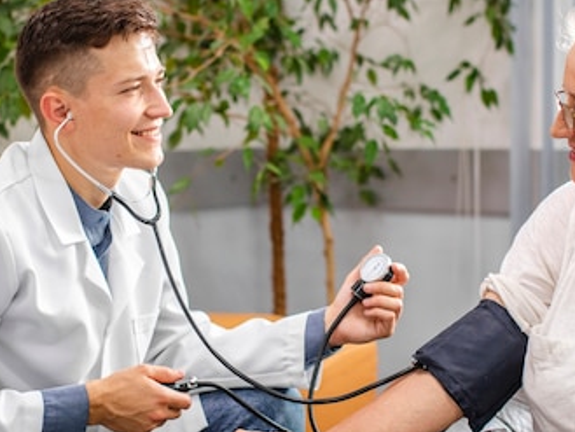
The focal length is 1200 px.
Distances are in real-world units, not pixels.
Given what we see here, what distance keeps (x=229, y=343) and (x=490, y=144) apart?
175cm

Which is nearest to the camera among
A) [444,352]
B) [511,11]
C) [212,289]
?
[444,352]

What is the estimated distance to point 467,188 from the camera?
349 centimetres

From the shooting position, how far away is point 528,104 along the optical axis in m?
3.19

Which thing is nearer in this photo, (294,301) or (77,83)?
(77,83)

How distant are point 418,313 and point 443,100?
72 cm

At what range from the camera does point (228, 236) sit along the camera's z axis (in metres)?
3.85

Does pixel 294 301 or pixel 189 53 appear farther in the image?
pixel 294 301

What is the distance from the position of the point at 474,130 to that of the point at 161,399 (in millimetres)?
2147

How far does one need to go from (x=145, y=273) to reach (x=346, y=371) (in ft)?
2.71

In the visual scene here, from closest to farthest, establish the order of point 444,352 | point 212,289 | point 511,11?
point 444,352, point 511,11, point 212,289

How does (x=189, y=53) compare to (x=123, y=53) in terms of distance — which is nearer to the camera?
(x=123, y=53)

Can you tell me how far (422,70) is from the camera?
3.57m

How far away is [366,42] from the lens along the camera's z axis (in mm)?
3713

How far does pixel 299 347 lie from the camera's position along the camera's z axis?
1830mm

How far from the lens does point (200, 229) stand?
3.74 meters

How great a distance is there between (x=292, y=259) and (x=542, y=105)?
1144 millimetres

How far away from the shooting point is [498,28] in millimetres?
3185

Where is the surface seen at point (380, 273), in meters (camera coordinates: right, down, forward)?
(0.13, 0.08, 1.73)

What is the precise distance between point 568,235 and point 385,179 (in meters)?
2.06

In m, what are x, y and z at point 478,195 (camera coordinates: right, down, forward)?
(0.55, -0.06, 3.46)

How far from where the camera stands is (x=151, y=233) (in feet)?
6.21

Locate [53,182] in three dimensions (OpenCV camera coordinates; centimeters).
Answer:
(-33, -5, 171)
